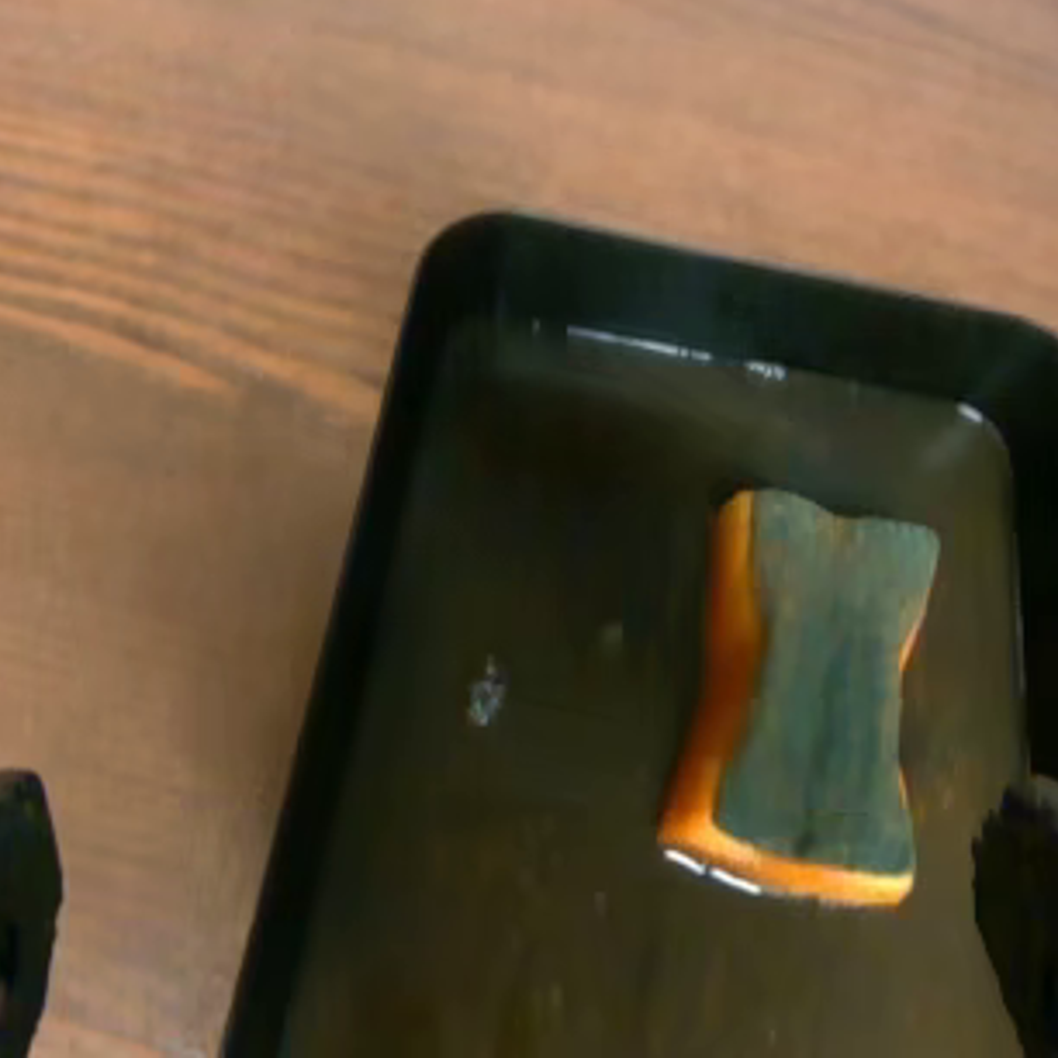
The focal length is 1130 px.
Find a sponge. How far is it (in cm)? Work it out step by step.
Pixel: (807, 693)
Edge pixels: (779, 892), (846, 518)
Size in the image = √((846 - 779)² + (892 - 518)²) = 380 px
Actual size ≈ 9.1 cm
Depth = focal length × actual size / size in the image = 1130 × 9.1 / 380 = 27.1 cm
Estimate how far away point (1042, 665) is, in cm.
29.5
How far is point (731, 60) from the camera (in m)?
0.399
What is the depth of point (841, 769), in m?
0.255
